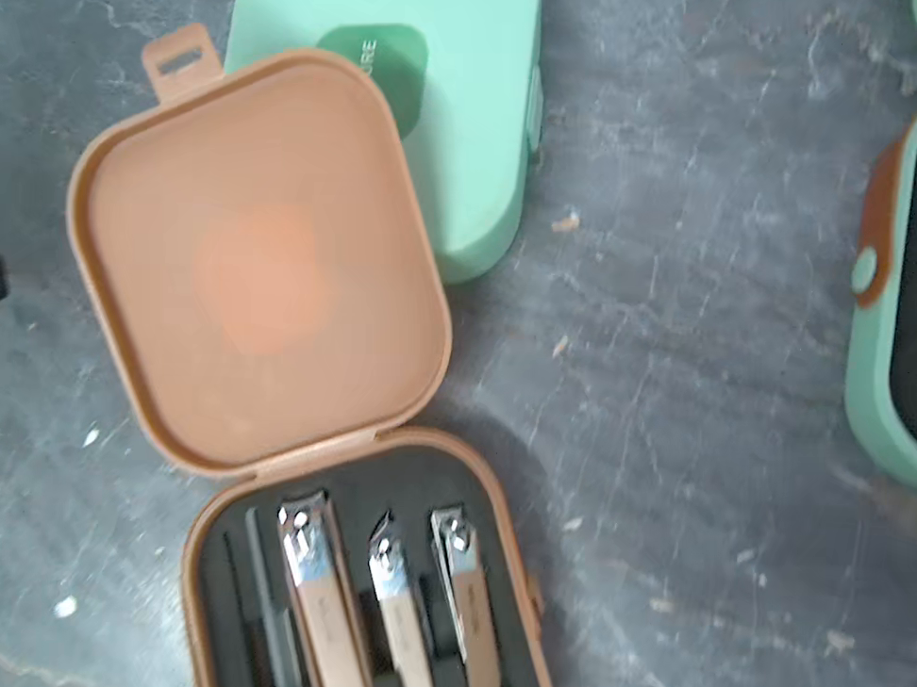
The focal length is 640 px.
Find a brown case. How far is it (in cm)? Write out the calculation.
Pixel: (249, 238)
Opposite edges: (162, 451), (444, 372)
Apparent size = √((444 - 162)² + (451 - 372)²) = 293 px
Actual size ≈ 9.3 cm
Distance from the camera = focal length · actual size / apparent size = 640 · 9.3 / 293 = 20.3 cm
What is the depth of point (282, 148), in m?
0.191
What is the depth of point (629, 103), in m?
0.218
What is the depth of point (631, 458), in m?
0.201
